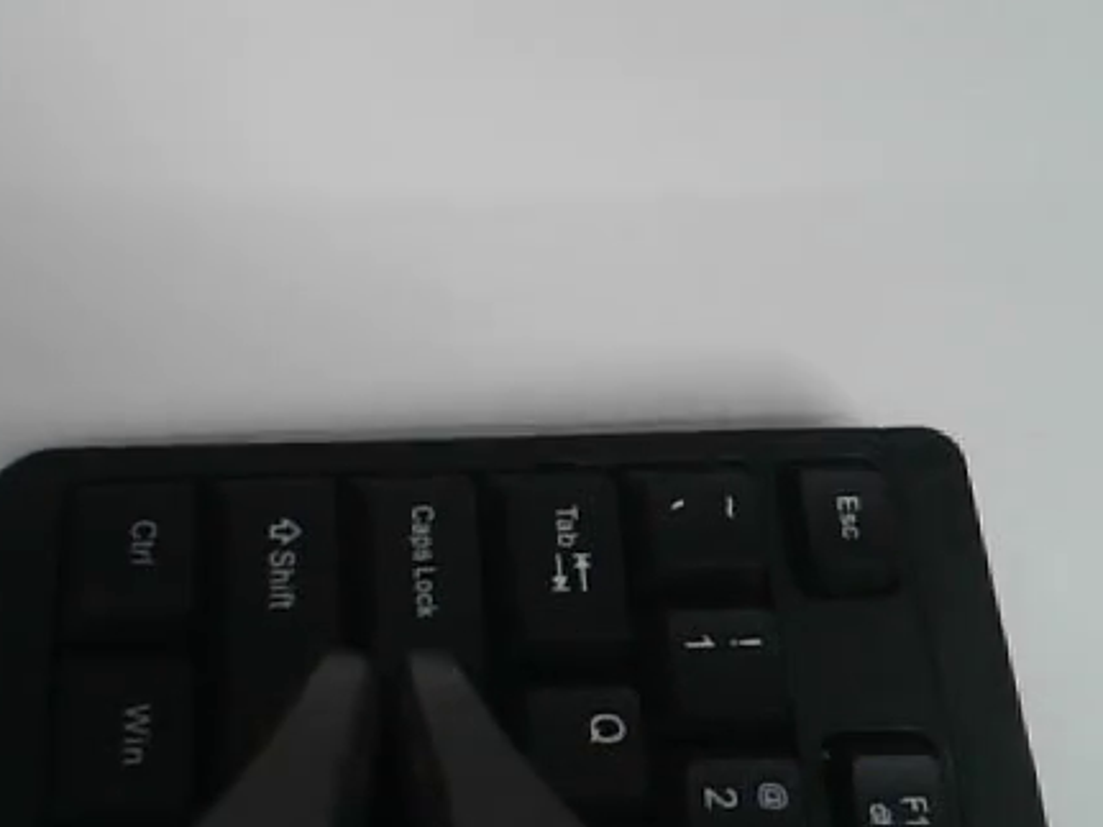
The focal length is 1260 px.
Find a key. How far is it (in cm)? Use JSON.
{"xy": [129, 536], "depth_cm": 16.8}
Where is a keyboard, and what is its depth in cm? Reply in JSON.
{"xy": [733, 636], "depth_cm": 16.3}
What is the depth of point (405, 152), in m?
0.22
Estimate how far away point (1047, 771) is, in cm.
18.2
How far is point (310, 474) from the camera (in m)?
0.17
